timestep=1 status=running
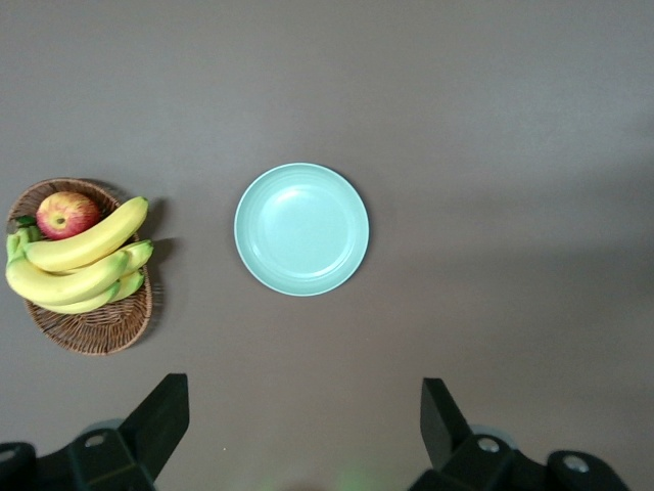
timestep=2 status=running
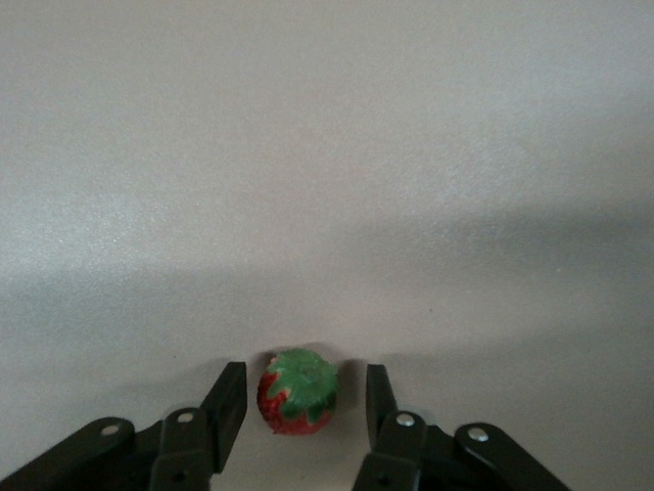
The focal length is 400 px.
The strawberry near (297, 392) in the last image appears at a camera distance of 13.7cm.
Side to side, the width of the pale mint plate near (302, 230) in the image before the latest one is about 20.0cm.
